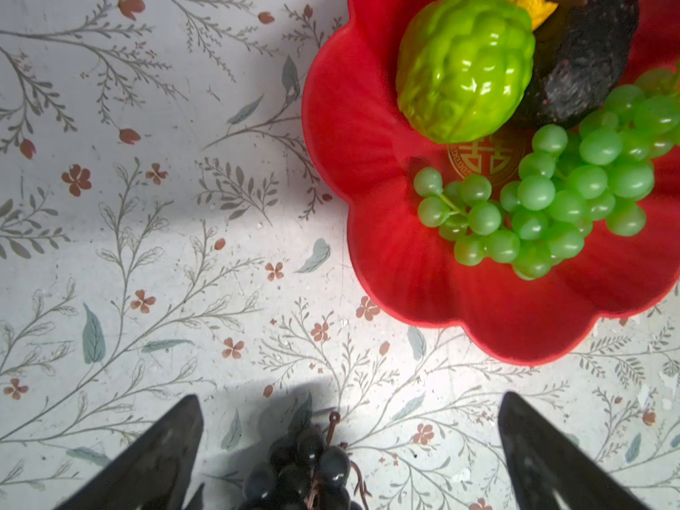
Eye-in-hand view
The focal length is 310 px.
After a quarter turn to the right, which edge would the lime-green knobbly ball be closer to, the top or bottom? Bottom.
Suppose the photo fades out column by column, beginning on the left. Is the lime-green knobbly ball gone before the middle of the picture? No.
